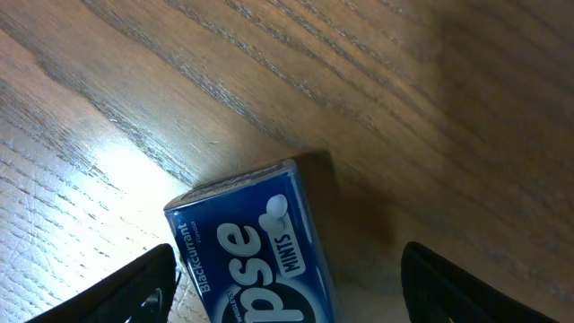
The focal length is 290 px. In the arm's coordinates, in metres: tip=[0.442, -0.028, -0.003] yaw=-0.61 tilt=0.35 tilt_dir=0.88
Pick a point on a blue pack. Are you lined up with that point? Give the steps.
Blue pack: pixel (239, 220)
Spot straight below the gripper: (283, 267)
Error right in the picture ≈ -0.012 m
Error up in the picture ≈ 0.019 m
Picture right, in the arm's axes = (cos(yaw), sin(yaw)) = (cos(-0.61), sin(-0.61)) = (0.820, -0.573)
Picture up, in the arm's axes = (-sin(yaw), cos(yaw)) = (0.573, 0.820)
Move = error right × picture right + error up × picture up = -0.012 × (0.820, -0.573) + 0.019 × (0.573, 0.820) = (0.001, 0.022) m
New position = tip + move = (0.442, -0.028) + (0.001, 0.022) = (0.443, -0.006) m
Distance to move = √(0.001² + 0.022²) = 0.022 m
Lined up (within 0.02 m)? 0.022 ≥ 0.02, so no
